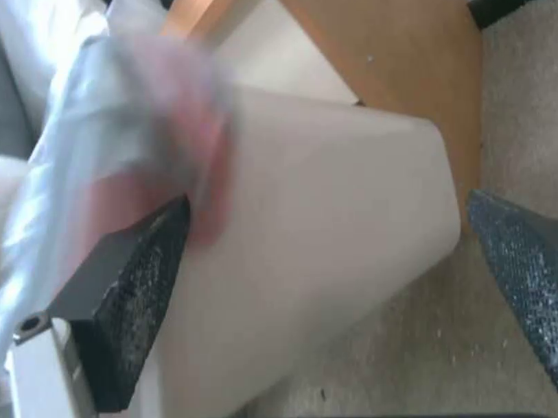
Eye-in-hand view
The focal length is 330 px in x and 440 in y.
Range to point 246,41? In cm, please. 34.8
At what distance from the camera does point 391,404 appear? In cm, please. 53.3
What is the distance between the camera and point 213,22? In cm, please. 31.0
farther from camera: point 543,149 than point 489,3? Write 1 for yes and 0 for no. 0
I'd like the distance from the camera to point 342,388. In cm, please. 60.9
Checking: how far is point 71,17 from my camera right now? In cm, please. 64.6
